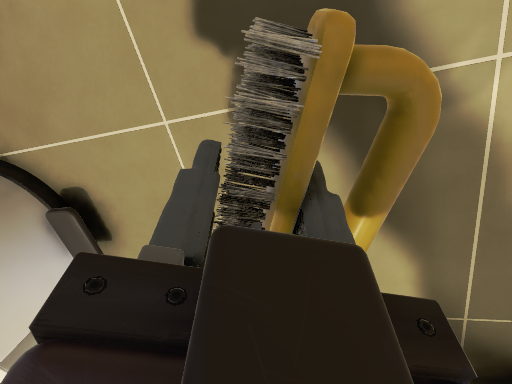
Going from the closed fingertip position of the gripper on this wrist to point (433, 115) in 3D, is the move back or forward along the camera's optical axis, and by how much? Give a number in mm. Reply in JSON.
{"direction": "back", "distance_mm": 46}

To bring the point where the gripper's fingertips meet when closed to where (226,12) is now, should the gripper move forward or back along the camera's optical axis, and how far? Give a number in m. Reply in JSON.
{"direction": "forward", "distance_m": 0.092}

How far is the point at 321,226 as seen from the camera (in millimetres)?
110

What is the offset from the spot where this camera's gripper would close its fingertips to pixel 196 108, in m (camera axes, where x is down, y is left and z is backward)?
(-0.075, 0.062, -0.143)

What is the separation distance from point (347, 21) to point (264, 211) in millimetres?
92

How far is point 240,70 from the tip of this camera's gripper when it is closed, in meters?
0.153

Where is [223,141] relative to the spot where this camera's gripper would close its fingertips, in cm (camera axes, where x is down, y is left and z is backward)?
(-4.3, 3.5, -15.5)

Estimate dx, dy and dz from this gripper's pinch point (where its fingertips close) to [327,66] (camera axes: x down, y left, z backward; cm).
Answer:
(-2.9, -2.2, 6.4)

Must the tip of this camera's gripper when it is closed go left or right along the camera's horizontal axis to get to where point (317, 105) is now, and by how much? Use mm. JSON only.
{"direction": "right", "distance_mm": 21}

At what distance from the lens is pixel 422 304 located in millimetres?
77

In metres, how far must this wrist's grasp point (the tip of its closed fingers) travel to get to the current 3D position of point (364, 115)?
0.156

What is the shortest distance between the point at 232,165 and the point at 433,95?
0.080m

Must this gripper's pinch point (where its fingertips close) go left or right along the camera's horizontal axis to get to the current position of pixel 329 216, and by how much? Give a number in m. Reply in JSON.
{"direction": "right", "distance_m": 0.028}

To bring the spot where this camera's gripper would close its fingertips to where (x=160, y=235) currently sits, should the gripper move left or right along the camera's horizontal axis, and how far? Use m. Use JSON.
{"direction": "left", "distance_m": 0.030}

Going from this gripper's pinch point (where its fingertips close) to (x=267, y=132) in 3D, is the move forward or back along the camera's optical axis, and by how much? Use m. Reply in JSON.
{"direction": "back", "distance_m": 0.031}

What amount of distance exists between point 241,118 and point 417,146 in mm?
72

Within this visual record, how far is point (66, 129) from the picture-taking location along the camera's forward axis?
35.5 centimetres

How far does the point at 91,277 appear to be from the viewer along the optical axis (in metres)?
0.066

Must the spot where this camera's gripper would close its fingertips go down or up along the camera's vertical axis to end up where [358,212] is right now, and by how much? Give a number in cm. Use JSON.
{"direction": "down", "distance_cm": 2.1}

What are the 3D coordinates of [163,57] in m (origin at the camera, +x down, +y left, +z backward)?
(-0.130, 0.089, -0.282)
